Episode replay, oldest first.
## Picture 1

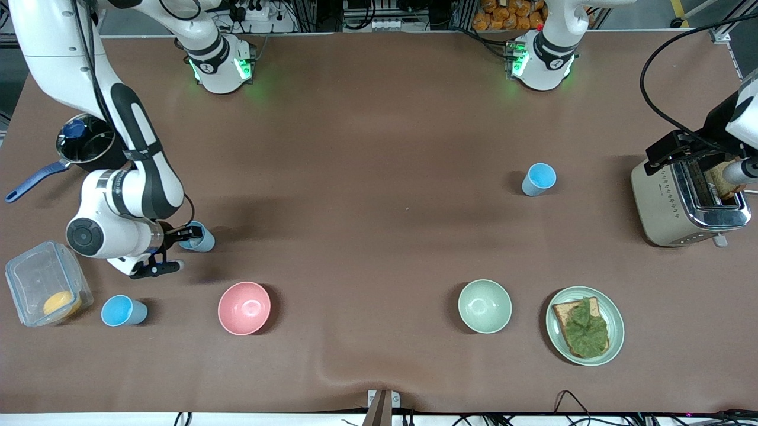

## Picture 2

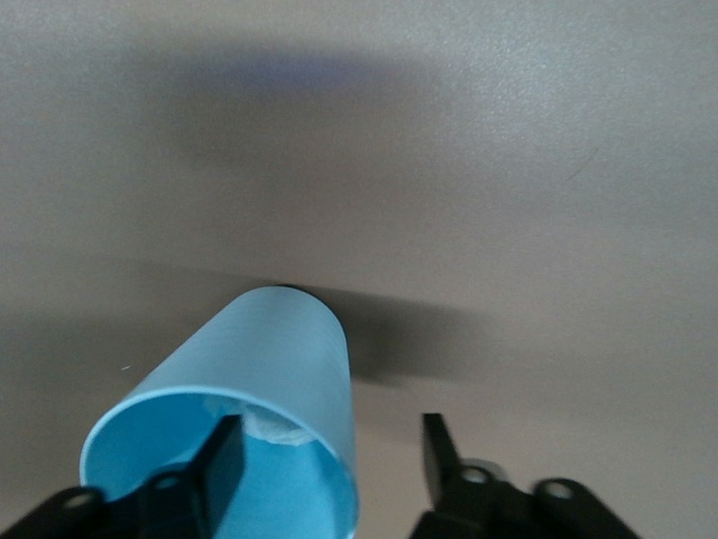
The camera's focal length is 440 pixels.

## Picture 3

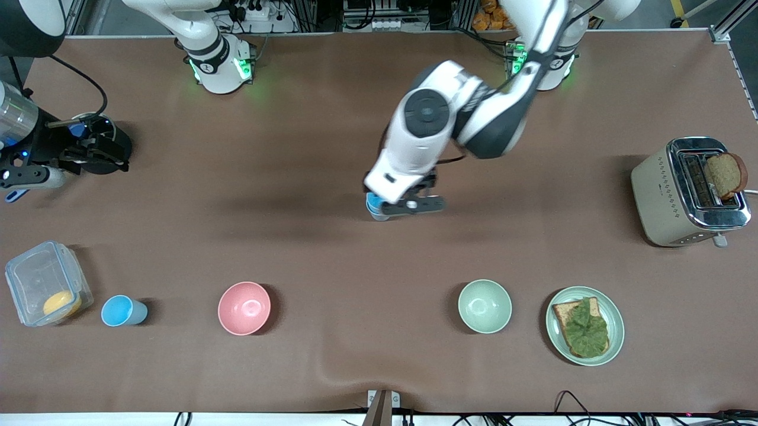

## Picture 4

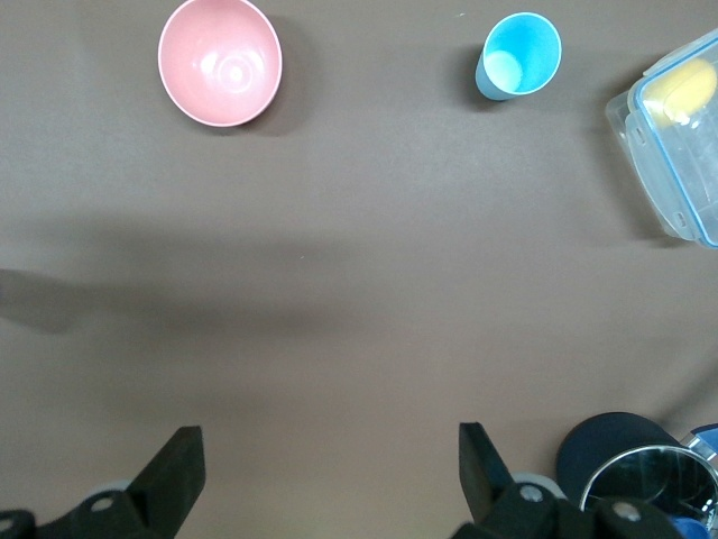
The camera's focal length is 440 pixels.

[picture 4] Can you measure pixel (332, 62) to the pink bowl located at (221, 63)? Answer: Around 128 mm, point to point.
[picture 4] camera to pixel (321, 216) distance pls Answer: The camera is 536 mm from pixel (321, 216).
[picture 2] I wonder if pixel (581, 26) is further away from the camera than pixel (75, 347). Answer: no
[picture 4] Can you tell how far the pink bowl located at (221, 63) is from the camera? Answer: Somewhere near 498 mm.
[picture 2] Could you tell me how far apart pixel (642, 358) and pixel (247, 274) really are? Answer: Just about 170 mm.
